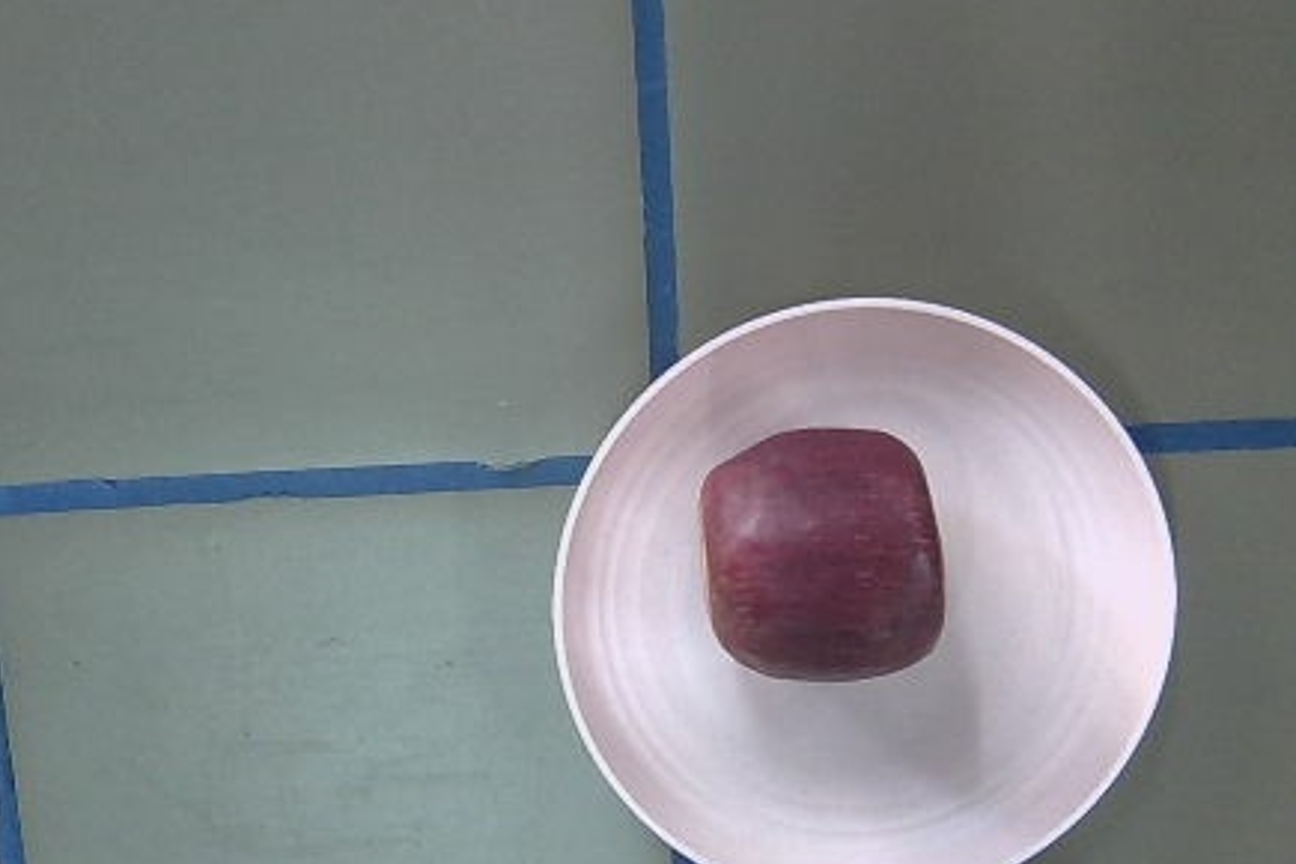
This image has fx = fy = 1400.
For a grab at the centre of this view, which way would the grab be too far relative to the plate at x=904, y=785, left or right?
A. left B. right
Answer: A
If a sorter got both items wrong, which would it have put in the 'small' bin: the plate at x=904, y=785 or the apple?
A. the plate B. the apple
Answer: A
From one position equally far from both, which of the plate at x=904, y=785 or the apple would only fit entirely in the frame at a wider zoom?
A. the apple B. the plate
Answer: B
Does the plate at x=904, y=785 appear somewhere other than left of the photo's centre?
A. no B. yes
Answer: B
